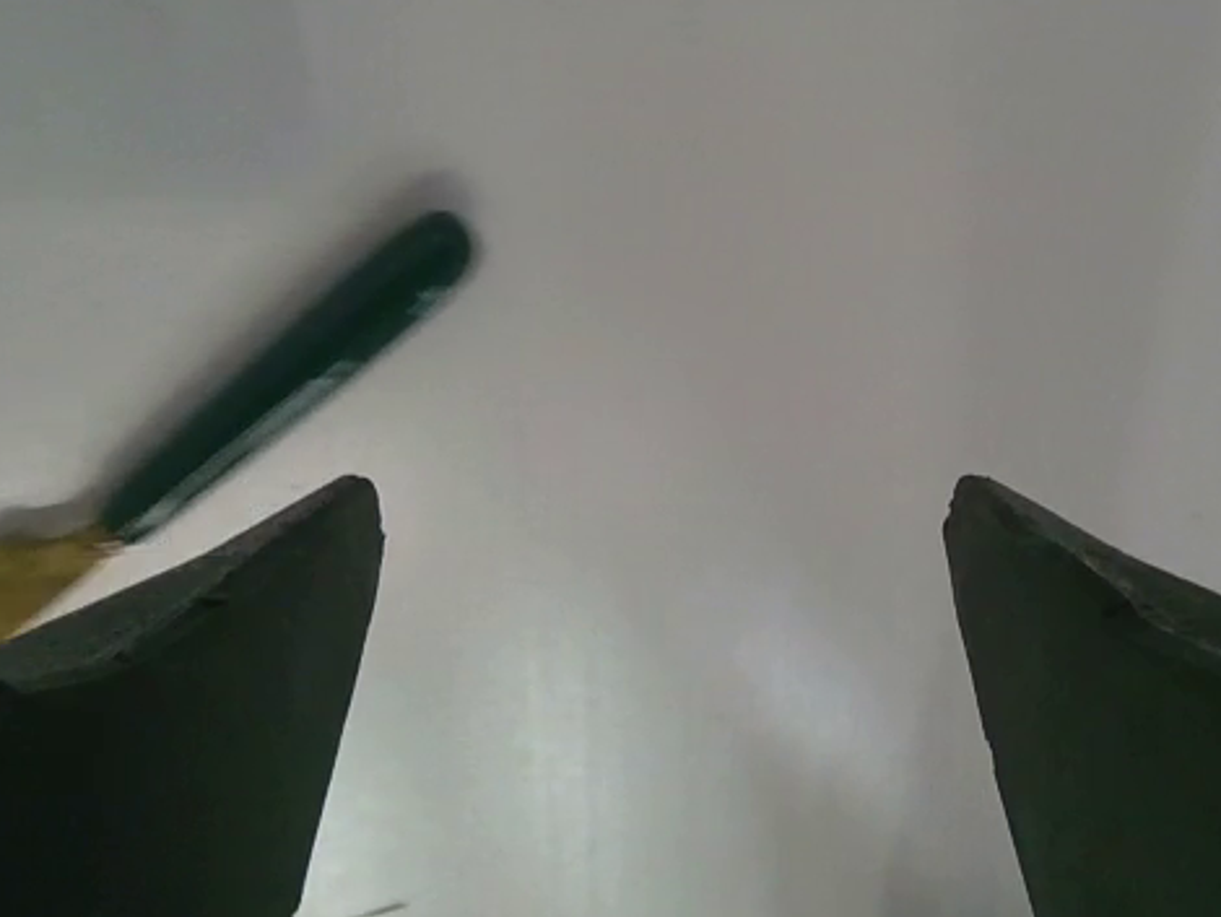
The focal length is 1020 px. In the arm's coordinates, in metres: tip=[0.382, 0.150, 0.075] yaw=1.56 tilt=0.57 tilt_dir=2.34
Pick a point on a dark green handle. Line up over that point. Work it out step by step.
Dark green handle: at (414, 268)
Spot straight below the gripper: (529, 324)
Offset right in the picture ≈ -0.022 m
Offset up in the picture ≈ 0.019 m
Picture right, in the arm's axes = (cos(yaw), sin(yaw)) = (cos(1.56), sin(1.56)) = (0.011, 1.000)
Picture up, in the arm's axes = (-sin(yaw), cos(yaw)) = (-1.000, 0.011)
Move = offset right × picture right + offset up × picture up = -0.022 × (0.011, 1.000) + 0.019 × (-1.000, 0.011) = (-0.019, -0.022) m
New position = tip + move = (0.382, 0.150) + (-0.019, -0.022) = (0.363, 0.128) m
Length of the move = √((-0.019)² + (-0.022)²) = 0.029 m
Lined up before the move (within 0.02 m)? 0.029 ≥ 0.02, so no
